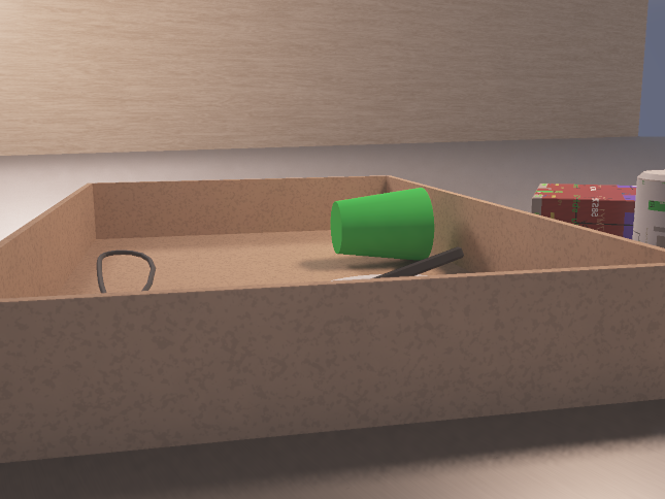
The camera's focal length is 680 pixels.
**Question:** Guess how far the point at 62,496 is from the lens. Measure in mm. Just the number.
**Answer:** 281

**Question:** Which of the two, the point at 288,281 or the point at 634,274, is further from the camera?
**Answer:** point at 288,281

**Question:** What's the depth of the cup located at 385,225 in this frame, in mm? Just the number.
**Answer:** 684

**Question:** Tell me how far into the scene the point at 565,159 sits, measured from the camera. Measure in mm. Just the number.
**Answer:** 2533

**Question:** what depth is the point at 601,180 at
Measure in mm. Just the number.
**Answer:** 1665

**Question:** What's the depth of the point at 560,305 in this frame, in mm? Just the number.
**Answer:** 354

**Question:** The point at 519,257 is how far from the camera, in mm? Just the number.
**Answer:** 575

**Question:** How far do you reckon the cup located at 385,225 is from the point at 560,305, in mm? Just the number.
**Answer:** 340

